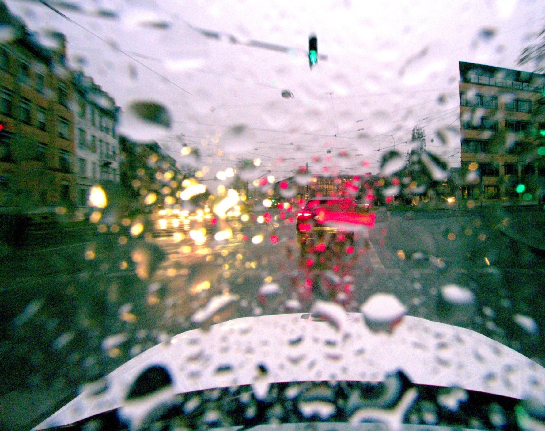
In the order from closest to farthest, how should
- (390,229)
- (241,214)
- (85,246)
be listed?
(85,246)
(390,229)
(241,214)

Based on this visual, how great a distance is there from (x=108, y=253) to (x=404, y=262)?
8.31 metres

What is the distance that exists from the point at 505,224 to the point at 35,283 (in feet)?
55.1

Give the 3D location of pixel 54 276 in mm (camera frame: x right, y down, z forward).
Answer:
(-4267, 1191, 6867)

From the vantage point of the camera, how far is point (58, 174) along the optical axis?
112ft

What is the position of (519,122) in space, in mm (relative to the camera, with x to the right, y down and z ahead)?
(15064, -5568, 15647)

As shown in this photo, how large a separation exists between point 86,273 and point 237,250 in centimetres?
351

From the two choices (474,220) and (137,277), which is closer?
(137,277)

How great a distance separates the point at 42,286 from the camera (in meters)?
6.10

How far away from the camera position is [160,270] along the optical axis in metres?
6.94

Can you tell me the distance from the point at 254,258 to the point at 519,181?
52810 millimetres

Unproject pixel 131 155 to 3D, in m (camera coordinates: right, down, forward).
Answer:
(-15.22, -6.68, 35.95)

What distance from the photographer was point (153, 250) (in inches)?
390

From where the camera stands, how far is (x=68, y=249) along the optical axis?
1082cm

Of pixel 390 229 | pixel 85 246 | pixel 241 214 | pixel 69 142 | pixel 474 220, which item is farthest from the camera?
pixel 241 214

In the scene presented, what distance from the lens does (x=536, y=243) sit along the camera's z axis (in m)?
7.83

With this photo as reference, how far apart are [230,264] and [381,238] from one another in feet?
18.9

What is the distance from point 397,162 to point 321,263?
37.9m

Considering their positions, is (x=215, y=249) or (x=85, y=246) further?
(x=85, y=246)

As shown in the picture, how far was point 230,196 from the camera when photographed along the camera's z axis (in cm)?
4584

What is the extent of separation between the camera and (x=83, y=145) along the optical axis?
4056 centimetres

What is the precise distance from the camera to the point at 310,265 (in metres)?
8.82

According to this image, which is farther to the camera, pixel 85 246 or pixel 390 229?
pixel 390 229
